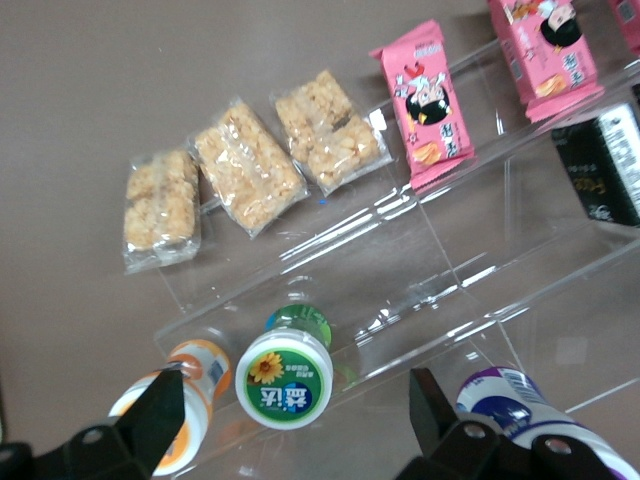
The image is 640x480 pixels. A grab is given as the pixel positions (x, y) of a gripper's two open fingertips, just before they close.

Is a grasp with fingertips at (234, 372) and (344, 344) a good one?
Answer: Yes

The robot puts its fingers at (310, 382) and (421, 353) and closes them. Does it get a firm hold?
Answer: No

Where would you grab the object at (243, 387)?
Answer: [[232, 344], [347, 381]]

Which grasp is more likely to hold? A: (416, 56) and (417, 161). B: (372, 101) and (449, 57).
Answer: B

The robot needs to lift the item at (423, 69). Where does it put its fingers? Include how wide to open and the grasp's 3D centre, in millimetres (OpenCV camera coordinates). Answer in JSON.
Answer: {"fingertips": [[376, 132], [460, 93]], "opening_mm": 78, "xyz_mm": [80, -110, 330]}

